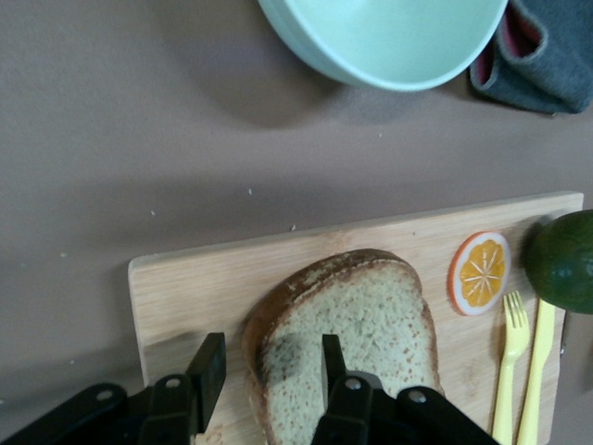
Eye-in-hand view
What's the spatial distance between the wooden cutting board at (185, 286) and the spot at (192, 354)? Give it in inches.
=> I'd say 1.3 inches.
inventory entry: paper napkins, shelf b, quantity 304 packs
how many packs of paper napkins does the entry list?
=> it lists 304 packs.
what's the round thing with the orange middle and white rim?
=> it looks like a slice of orange, possibly a toy one.
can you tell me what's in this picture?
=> a robot gripper is over a wooden board with sliced bread, an orange slice, a yellow fork and another yellow utensil, with a dark green fruit or vegetable at the side and a mint green bowl and some folded grey fabric nearby.
